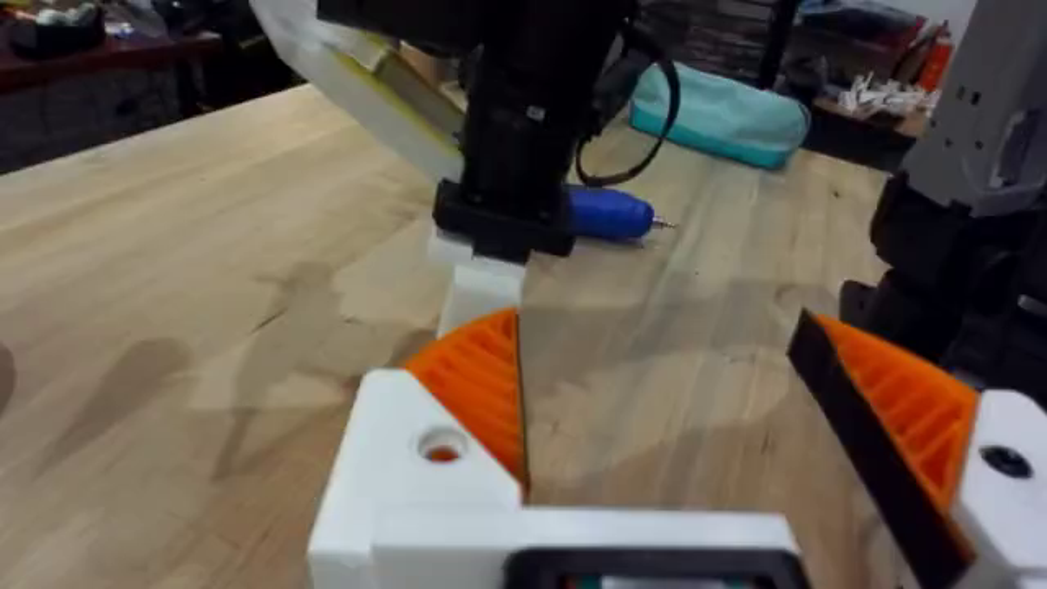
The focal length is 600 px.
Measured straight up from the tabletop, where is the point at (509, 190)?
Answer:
roughly 15.7 cm
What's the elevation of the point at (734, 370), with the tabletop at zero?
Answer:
roughly 0.0 cm
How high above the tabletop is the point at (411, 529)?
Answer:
roughly 21.2 cm
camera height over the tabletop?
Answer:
roughly 27.6 cm
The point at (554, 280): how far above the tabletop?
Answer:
roughly 0.0 cm
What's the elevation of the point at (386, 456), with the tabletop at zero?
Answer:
roughly 20.7 cm
